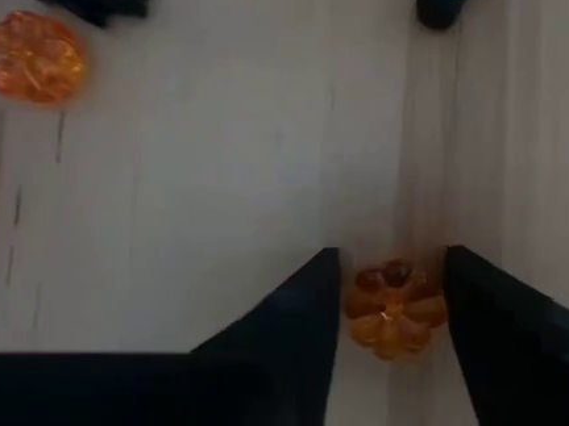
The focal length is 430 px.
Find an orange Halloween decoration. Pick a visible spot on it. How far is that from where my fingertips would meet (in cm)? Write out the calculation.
Where the fingertips would meet: pixel (389, 265), depth ≈ 10.9 cm
Orange Halloween decoration: pixel (32, 62), depth ≈ 11.1 cm
Forward = object depth − fingertip depth = 11.1 − 10.9 = 0.2 cm
Right of the fingertips ≈ -9.2 cm
Down from the fingertips ≈ -5.2 cm
Total distance = √(forward² + right² + down²) = √(0.2² + (-9.2)² + (-5.2)²) = 10.6 cm
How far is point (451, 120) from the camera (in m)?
0.11
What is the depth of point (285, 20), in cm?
11.4
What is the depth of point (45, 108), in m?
0.12
